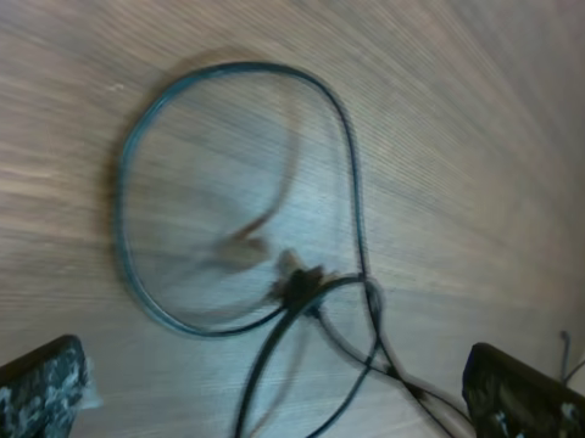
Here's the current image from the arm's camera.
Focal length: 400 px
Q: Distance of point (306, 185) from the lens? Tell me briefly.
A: In camera coordinates, point (306, 185) has a depth of 18.2 cm.
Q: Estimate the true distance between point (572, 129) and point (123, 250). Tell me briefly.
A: Point (572, 129) and point (123, 250) sit about 40.4 cm from each other.
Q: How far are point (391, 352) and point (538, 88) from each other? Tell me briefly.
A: The Euclidean distance from point (391, 352) to point (538, 88) measures 22.5 cm.
